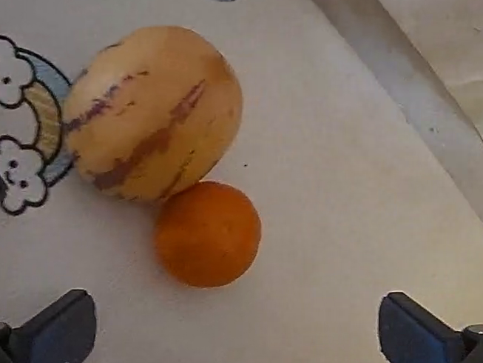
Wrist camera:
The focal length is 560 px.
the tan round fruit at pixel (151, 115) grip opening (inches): 1.7
